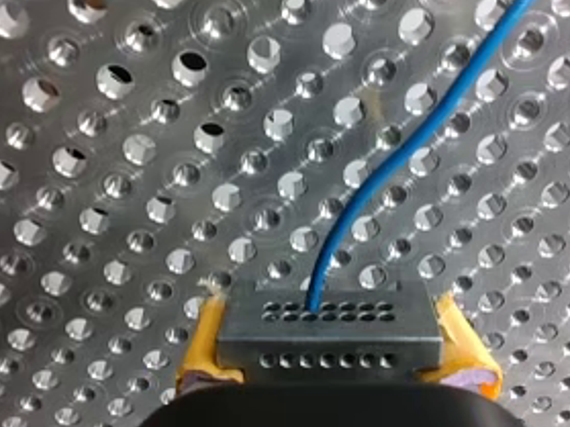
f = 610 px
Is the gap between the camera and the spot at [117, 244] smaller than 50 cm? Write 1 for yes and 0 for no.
1
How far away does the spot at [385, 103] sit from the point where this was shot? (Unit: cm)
17.5
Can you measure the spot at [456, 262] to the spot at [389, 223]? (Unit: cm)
3.0
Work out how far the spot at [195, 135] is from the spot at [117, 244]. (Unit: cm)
4.6
